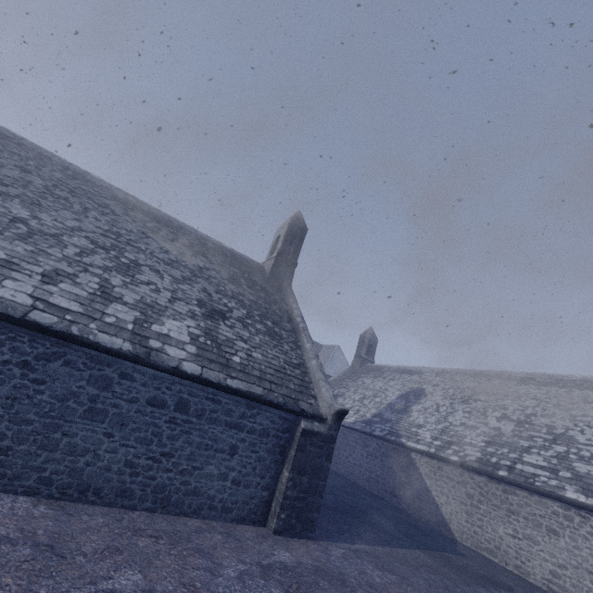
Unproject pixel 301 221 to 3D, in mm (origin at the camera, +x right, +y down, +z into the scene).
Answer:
(286, -4186, 16641)

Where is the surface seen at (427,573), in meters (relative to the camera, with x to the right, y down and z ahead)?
(3.48, 7.35, 7.88)

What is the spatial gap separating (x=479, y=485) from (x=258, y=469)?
10472mm

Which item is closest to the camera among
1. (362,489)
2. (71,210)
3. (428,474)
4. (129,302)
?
(129,302)

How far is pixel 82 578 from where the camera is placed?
3.95 metres

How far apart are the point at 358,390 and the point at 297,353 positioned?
16.2 metres

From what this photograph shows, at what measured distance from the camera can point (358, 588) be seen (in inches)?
235

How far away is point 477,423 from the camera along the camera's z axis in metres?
15.3

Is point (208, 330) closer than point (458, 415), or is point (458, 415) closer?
point (208, 330)

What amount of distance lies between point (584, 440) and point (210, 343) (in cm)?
1531

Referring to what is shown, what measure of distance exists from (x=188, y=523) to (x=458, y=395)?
17.6 metres

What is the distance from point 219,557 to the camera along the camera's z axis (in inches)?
215

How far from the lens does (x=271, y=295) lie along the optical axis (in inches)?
520

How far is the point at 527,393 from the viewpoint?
54.3 ft

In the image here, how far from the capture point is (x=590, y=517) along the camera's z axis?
374 inches

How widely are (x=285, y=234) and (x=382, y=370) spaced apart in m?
17.5

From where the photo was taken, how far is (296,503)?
7473 mm

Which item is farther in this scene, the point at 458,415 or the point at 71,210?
the point at 458,415

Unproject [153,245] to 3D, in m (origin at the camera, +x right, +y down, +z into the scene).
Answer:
(-5.13, -1.84, 10.62)

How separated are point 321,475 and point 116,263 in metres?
8.27

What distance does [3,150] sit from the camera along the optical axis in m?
10.1

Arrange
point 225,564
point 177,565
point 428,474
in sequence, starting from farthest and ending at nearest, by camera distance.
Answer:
point 428,474, point 225,564, point 177,565

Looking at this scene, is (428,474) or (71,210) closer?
(71,210)
